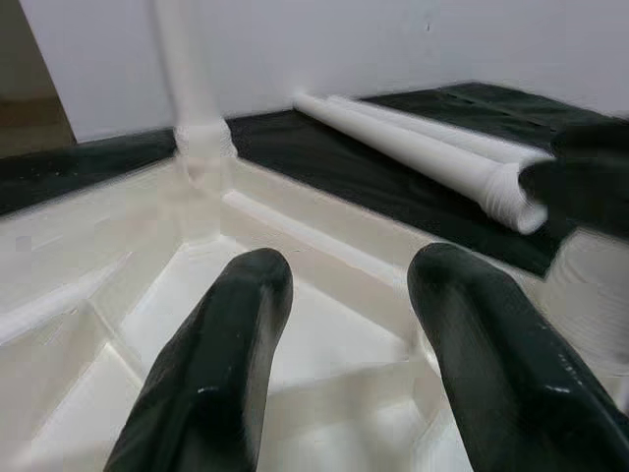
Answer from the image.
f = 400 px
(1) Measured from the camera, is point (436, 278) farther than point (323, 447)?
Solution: Nope.
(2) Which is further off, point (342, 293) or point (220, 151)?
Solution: point (220, 151)
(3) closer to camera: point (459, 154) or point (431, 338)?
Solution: point (431, 338)
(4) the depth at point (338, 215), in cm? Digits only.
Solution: 28.1
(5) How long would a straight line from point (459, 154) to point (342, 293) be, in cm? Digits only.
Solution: 16.7
